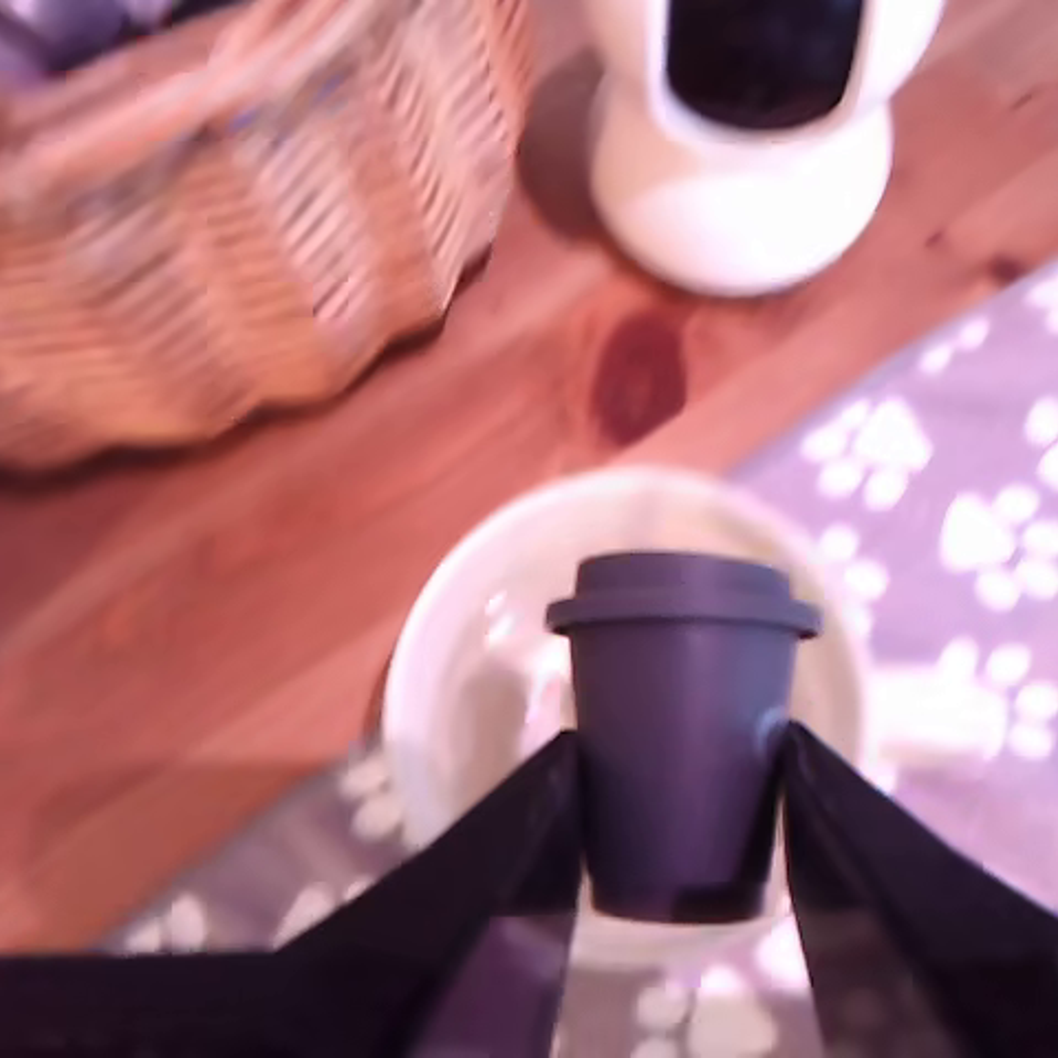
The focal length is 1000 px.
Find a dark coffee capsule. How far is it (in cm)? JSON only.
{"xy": [682, 739], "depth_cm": 11.1}
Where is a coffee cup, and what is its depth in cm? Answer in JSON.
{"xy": [455, 662], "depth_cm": 20.7}
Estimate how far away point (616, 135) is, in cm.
26.0
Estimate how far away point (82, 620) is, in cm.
25.5
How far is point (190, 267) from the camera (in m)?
0.195
